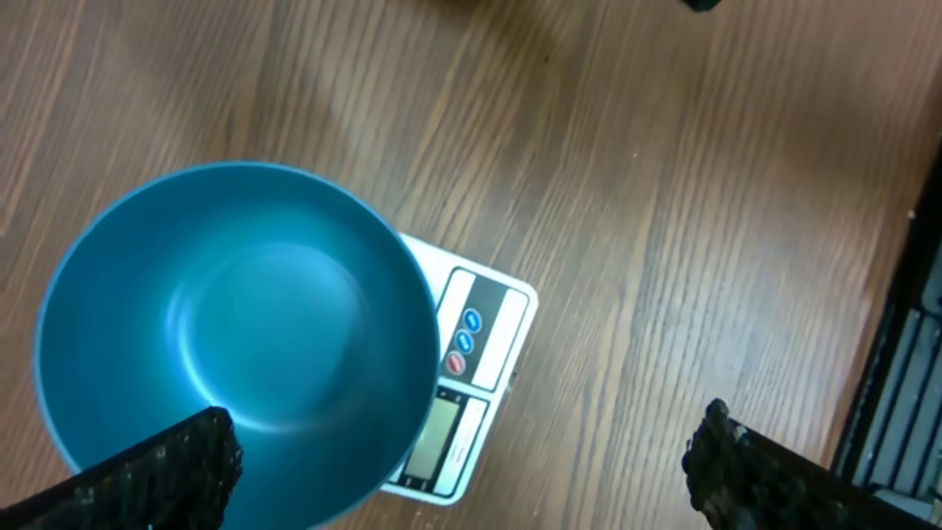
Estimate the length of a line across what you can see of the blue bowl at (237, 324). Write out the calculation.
Real span ≈ 16.6 cm
Edge pixels: (58, 270), (427, 414)
Apparent span = √((427 - 58)² + (414 - 270)²) = 396 px
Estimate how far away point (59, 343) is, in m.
0.20
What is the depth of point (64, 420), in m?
0.20
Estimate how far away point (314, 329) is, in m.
0.27
